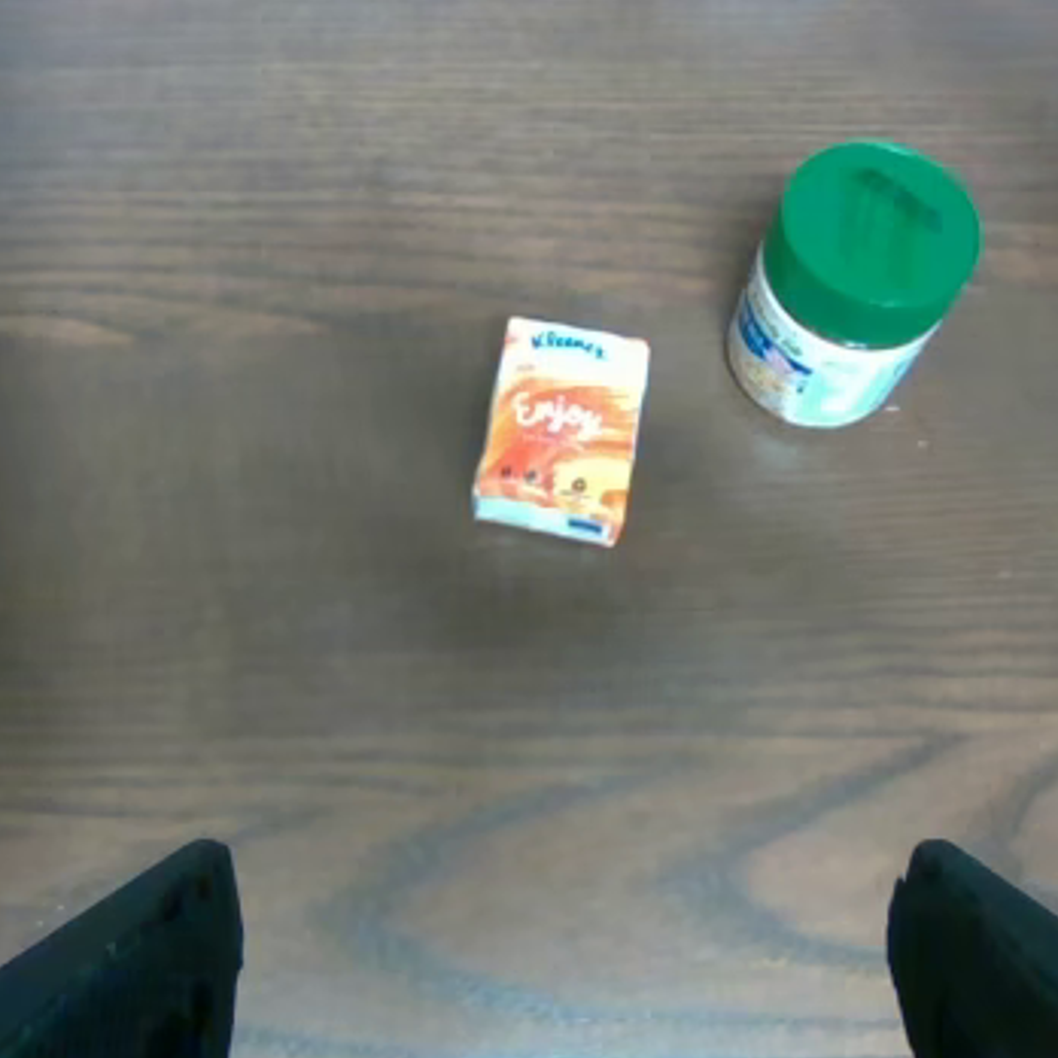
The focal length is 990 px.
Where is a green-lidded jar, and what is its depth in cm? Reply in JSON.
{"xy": [867, 256], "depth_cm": 31.0}
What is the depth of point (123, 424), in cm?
36.3
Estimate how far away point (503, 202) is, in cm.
41.1
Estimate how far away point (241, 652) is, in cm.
33.5
